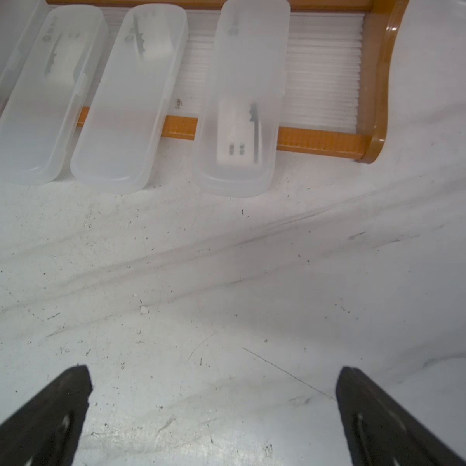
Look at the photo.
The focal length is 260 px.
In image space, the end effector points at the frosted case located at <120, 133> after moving up.
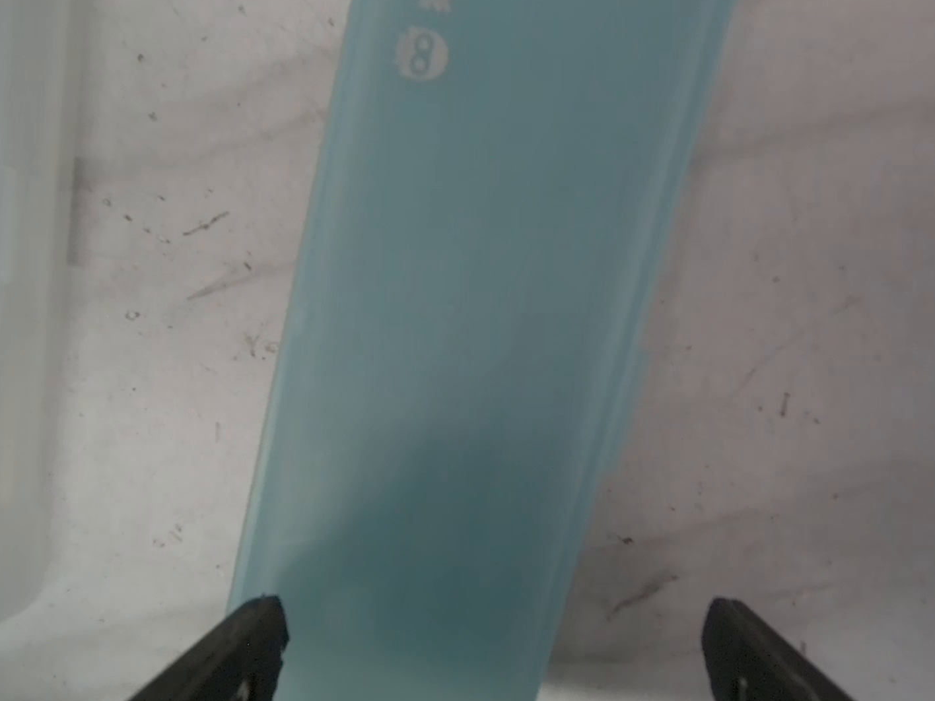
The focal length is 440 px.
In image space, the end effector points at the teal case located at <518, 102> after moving up.
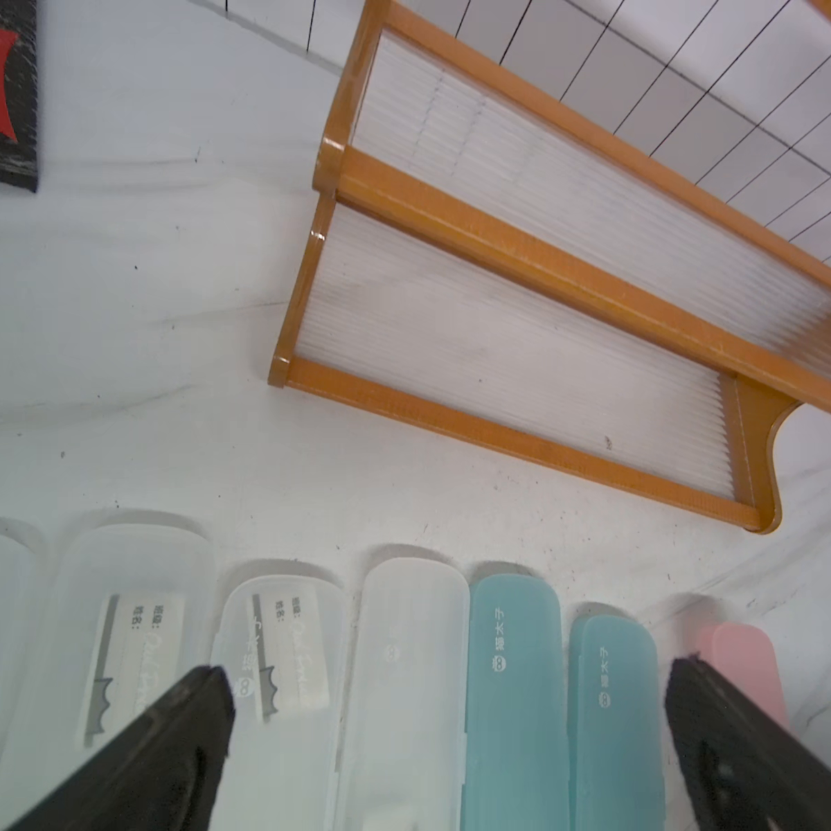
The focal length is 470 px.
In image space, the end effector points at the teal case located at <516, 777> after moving down.
